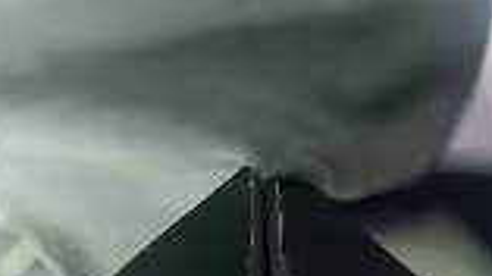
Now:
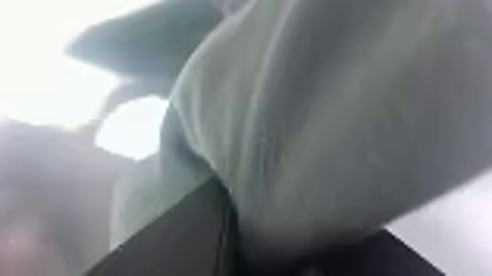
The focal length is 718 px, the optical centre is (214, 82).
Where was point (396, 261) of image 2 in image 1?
on the gripper
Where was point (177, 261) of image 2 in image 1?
on the gripper
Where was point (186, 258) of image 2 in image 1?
on the gripper
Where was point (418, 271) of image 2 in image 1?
on the gripper
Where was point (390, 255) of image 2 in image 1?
on the gripper
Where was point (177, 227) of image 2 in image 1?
on the gripper
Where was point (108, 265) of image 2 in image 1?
on the gripper
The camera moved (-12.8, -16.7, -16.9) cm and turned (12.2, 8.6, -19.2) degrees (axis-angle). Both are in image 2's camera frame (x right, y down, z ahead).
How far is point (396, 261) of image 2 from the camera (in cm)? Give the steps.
In image 1: it moves with the camera, so can't triangulate
Depth ≈ 11.3 cm
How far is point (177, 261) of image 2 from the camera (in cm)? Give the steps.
In image 1: it moves with the camera, so can't triangulate
Depth ≈ 11.2 cm
